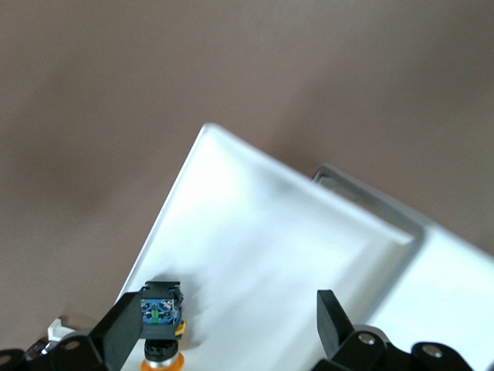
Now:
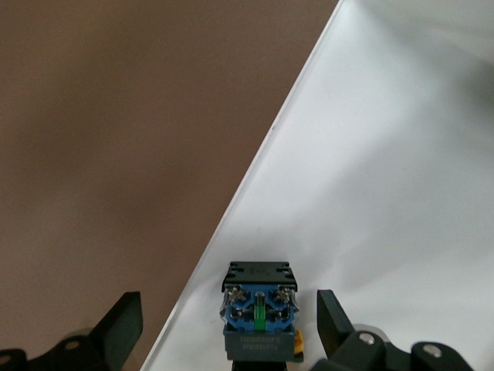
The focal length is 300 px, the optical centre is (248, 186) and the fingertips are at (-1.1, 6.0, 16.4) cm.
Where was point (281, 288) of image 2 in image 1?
[166, 301]
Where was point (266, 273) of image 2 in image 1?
[160, 292]
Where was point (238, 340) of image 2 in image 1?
[144, 328]
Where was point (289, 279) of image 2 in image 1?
[171, 296]
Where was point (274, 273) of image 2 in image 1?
[164, 292]
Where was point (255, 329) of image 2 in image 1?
[152, 322]
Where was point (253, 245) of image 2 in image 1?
[158, 271]
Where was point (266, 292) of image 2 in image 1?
[158, 303]
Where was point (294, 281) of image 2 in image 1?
[175, 296]
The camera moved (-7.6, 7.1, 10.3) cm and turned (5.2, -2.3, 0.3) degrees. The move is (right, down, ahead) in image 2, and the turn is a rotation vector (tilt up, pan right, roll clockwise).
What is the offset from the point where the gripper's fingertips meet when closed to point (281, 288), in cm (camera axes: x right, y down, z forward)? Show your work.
Same point in image 1: (166, 301)
Lens distortion: small
Corrected for the turn = (166, 301) rotated by (-5.2, 2.3, -0.3) degrees = (176, 332)
Parallax in x = 176 - 281 = -105 px
Pixels from centre = 176 - 248 = -72 px
Depth = (focal length * move right - pixels from centre * move ahead) / parallax = (300 * (-7.6) - (-72) * 10.3) / (-105) = (-2280 - (-741.6)) / (-105) = -1538.4 / (-105) = 14.7 cm
Right of the camera = (x - centre x) * depth / focal length = (281 - 248) * 14.7 / 300 = 1.6 cm
Down from the camera = (y - centre y) * depth / focal length = (288 - 186) * 14.7 / 300 = 5.0 cm
Offset = (right, down, depth) - fingertips = (1.6, 5.0, 14.7) - (-1.1, 6.0, 16.4) = (2.7, -1.0, -1.7) cm
Between the fingers? maybe
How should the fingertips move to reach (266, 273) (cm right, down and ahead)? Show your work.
Same point in image 1: (160, 292)
Lens distortion: small
Corrected for the turn = (160, 292) rotated by (-5.2, 2.3, -0.3) degrees = (171, 323)
Parallax in x = 171 - 266 = -95 px
Pixels from centre = 171 - 248 = -77 px
Depth = (focal length * move right - pixels from centre * move ahead) / parallax = (300 * (-7.6) - (-77) * 10.3) / (-95) = (-2280 - (-793.1)) / (-95) = -1486.9 / (-95) = 15.7 cm
Right of the camera = (x - centre x) * depth / focal length = (266 - 248) * 15.7 / 300 = 0.9 cm
Down from the camera = (y - centre y) * depth / focal length = (273 - 186) * 15.7 / 300 = 4.6 cm
Offset = (right, down, depth) - fingertips = (0.9, 4.6, 15.7) - (-1.1, 6.0, 16.4) = (2.0, -1.4, -0.7) cm
Between the fingers? maybe
